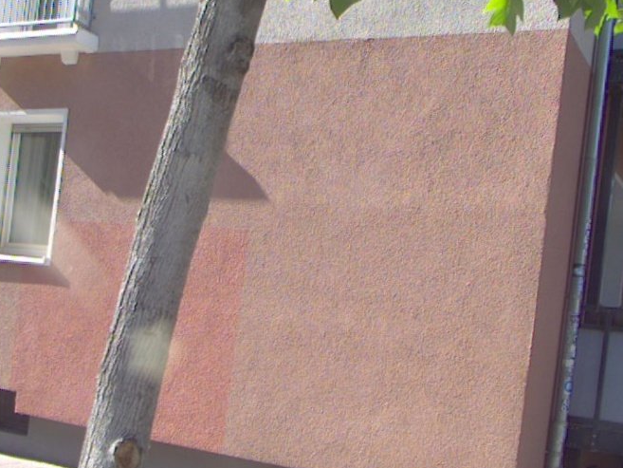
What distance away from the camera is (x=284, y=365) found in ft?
24.3

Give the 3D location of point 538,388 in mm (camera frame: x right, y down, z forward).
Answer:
(1652, 1092, 6835)

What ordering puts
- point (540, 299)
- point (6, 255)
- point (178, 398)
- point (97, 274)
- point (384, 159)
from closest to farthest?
point (540, 299), point (384, 159), point (178, 398), point (97, 274), point (6, 255)

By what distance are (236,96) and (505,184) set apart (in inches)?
188

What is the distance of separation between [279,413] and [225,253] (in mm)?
1369

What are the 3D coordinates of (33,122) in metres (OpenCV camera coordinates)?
(-2.76, -1.05, 9.36)

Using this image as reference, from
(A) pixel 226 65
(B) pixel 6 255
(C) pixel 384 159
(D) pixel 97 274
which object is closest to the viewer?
(A) pixel 226 65

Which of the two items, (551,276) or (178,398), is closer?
(551,276)

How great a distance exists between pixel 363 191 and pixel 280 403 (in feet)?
5.68

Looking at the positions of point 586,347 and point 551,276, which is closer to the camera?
point 551,276

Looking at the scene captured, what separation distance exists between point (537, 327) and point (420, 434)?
1.11 m

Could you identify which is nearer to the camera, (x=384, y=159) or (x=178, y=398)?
(x=384, y=159)

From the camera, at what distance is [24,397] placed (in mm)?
8592

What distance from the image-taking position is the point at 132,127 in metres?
8.48

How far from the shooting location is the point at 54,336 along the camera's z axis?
8557mm

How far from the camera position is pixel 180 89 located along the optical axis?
2333 millimetres

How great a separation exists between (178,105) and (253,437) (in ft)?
17.7

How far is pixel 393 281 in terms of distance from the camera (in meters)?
7.11

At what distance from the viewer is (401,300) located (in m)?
7.06

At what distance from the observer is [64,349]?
8.48 m

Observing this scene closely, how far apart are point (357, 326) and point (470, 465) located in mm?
1328

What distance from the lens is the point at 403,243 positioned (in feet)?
23.4

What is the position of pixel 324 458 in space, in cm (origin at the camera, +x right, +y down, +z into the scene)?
(10, 166, 710)
